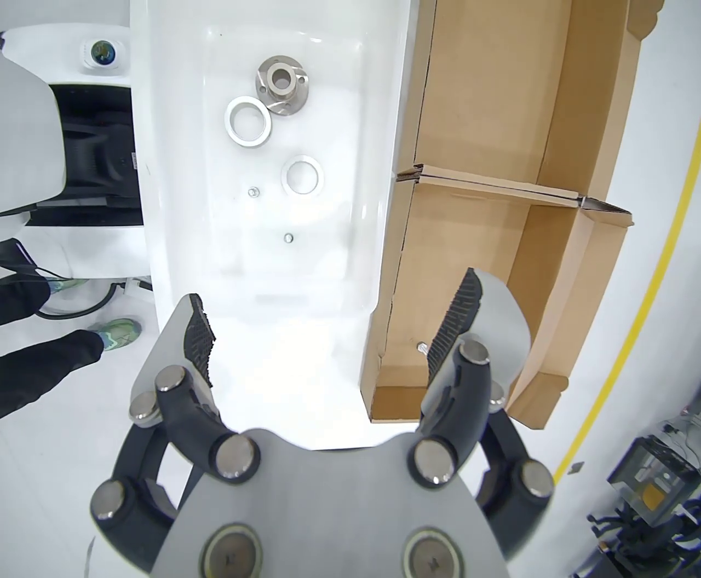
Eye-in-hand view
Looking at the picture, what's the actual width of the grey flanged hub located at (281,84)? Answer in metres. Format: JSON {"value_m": 0.054}
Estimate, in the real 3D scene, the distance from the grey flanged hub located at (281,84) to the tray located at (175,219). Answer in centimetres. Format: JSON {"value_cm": 19.0}
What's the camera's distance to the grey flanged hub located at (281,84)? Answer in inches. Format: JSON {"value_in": 10.5}
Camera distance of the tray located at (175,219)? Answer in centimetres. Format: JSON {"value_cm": 30.6}
